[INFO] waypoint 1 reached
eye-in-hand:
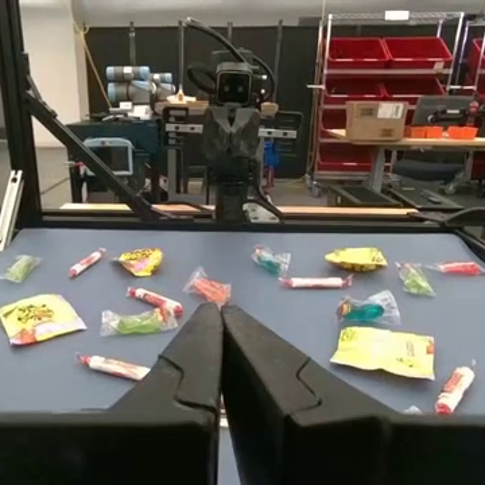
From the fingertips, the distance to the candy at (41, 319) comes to 39 centimetres.
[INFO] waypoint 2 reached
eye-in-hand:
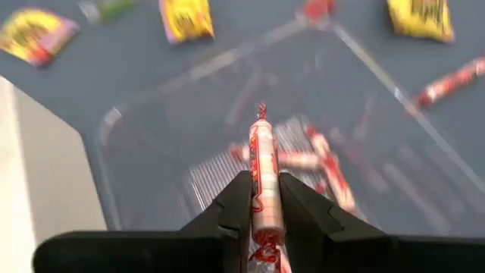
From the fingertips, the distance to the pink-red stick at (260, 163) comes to 1 centimetre.
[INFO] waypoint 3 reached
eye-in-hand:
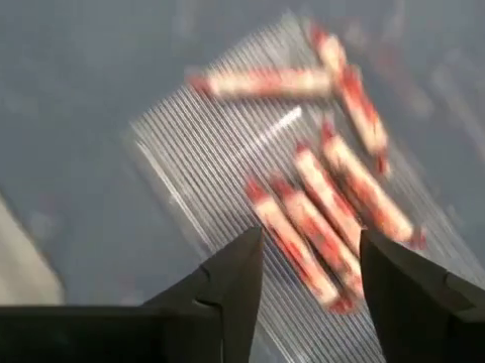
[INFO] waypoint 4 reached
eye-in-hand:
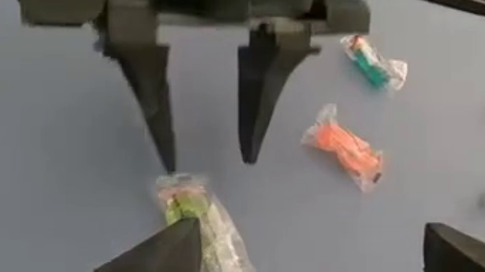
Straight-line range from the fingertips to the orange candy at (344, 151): 24 centimetres.
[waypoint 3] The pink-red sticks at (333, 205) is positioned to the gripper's right.
